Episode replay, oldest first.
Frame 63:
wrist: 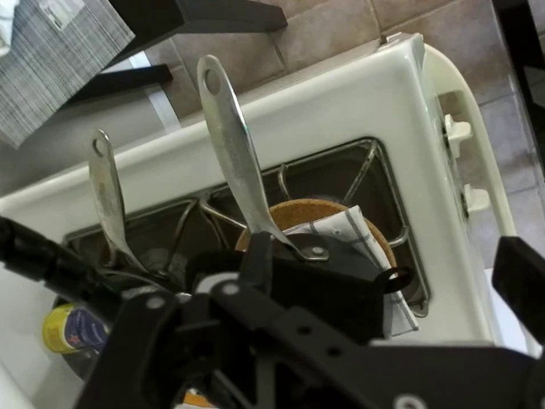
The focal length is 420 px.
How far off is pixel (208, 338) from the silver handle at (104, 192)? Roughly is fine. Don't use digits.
three hundred millimetres

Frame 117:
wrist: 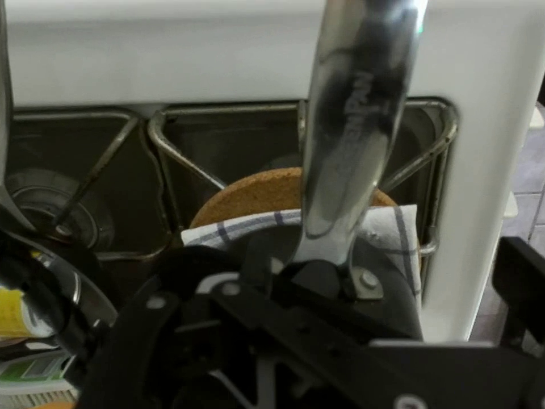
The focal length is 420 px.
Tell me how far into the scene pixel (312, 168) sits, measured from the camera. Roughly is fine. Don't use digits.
one hundred thirty-seven millimetres

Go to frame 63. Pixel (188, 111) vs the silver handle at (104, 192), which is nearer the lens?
the silver handle at (104, 192)

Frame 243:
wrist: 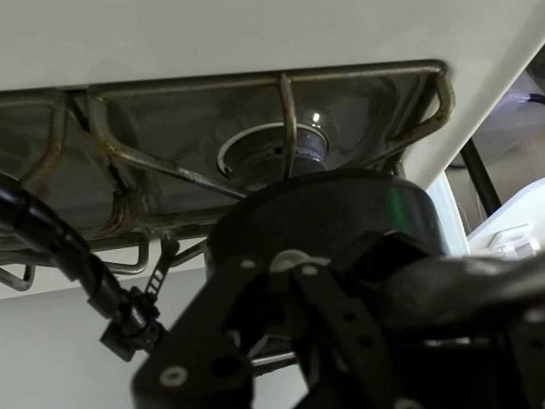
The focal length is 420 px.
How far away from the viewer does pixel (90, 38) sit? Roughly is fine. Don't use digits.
one hundred ninety-eight millimetres

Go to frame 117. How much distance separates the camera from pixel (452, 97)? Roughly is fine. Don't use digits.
two hundred sixty-eight millimetres

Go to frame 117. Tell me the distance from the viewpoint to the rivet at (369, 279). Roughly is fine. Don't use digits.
two hundred sixteen millimetres

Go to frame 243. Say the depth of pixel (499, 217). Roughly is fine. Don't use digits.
one thousand one hundred thirty-seven millimetres

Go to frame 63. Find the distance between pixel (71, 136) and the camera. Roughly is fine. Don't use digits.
nine hundred twenty-three millimetres

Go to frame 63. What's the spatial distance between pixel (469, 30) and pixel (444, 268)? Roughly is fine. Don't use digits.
nine hundred fourteen millimetres

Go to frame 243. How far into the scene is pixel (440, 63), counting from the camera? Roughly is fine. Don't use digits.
two hundred forty-eight millimetres

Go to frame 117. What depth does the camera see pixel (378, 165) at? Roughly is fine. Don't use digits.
one hundred thirty-three millimetres

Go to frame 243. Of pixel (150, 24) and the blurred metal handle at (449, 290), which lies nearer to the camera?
the blurred metal handle at (449, 290)

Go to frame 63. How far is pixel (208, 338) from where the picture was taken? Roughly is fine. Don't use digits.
one hundred fifteen millimetres

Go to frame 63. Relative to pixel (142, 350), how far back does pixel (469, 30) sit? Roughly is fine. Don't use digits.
one thousand five millimetres

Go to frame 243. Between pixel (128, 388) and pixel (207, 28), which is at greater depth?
pixel (207, 28)

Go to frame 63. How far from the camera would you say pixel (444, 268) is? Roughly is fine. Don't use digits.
four hundred forty-five millimetres

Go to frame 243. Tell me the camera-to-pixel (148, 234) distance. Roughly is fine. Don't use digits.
three hundred ninety-one millimetres

